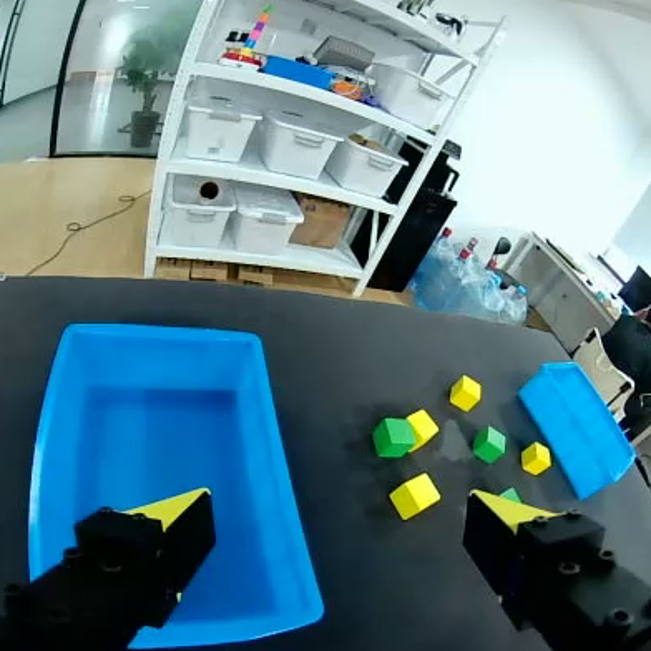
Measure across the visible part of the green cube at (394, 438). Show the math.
Physical span ≈ 4.2 cm
Endpoints: (372, 438), (414, 438)
Apparent span = 414 - 372 = 42 px
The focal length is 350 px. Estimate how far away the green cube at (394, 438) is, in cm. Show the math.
Depth = focal length × physical span / apparent span = 350 × 4.2 / 42 = 35.0 cm
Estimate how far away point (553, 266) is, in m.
2.59
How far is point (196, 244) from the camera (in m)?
1.38
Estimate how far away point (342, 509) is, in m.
0.30
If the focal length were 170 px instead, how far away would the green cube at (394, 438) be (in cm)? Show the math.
Depth = focal length × physical span / apparent span = 170 × 4.2 / 42 = 17.0 cm
